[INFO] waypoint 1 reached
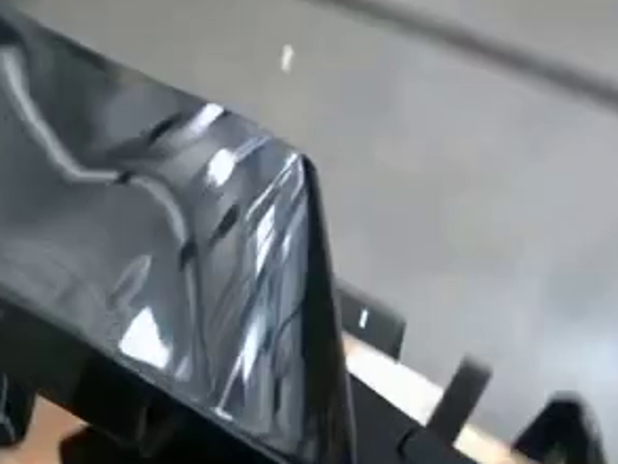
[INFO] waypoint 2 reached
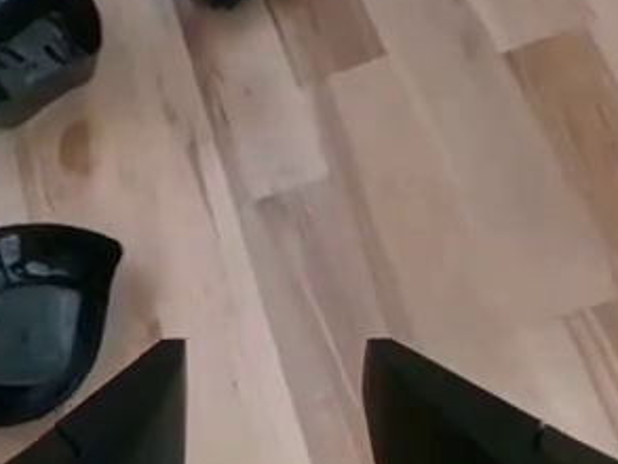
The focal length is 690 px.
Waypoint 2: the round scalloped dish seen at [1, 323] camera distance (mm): 271
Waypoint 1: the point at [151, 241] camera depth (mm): 96
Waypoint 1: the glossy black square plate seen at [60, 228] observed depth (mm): 88
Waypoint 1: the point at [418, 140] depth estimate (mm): 1668
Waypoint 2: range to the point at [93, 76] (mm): 337
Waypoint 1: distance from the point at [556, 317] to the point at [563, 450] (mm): 1080
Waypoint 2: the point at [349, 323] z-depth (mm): 273
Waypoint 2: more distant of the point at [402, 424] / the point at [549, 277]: point at [549, 277]
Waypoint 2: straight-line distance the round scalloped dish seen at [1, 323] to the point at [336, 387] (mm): 140
